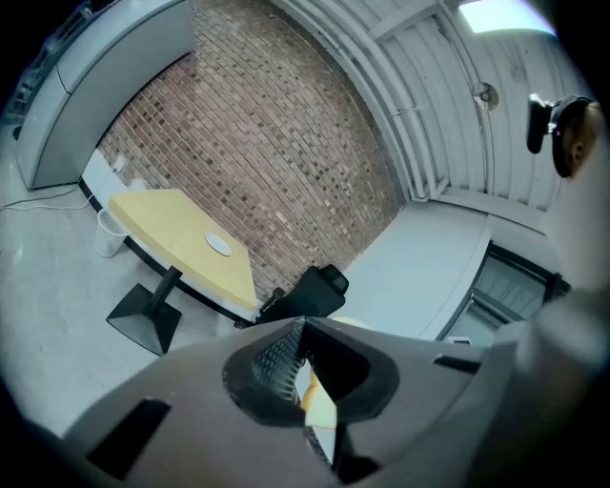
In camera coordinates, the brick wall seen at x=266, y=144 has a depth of 1.02 meters.
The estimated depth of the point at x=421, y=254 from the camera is 1.34 meters.
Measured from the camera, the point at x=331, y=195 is 1.38 meters away.
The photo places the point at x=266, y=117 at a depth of 0.94 meters.
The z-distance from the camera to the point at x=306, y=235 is 1.42 meters.
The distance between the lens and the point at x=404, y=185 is 1.75 meters.
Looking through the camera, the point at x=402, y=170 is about 1.62 meters away.
